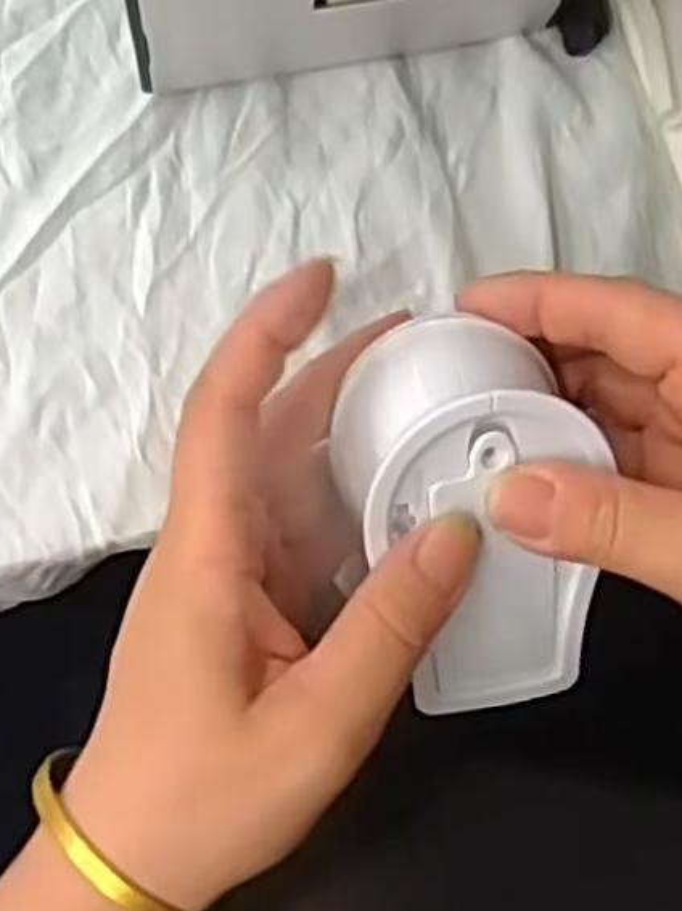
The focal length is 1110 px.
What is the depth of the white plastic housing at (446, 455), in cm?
28.9
